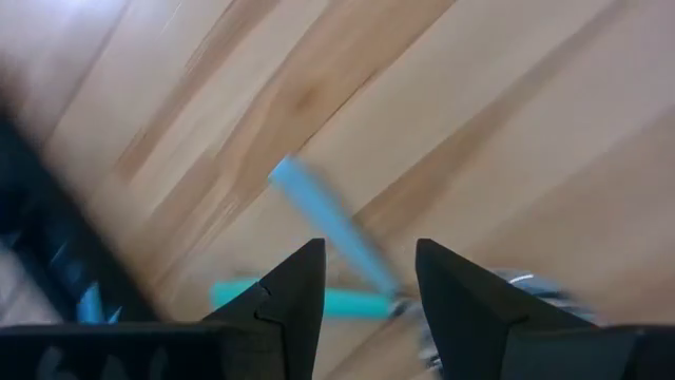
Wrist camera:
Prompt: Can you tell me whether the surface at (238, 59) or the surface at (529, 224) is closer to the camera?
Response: The surface at (529, 224).

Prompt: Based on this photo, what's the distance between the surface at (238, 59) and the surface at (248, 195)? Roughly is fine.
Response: About 8 cm.

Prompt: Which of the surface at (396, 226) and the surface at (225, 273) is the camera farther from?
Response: The surface at (225, 273).

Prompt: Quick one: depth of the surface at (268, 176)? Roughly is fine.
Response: About 20 cm.

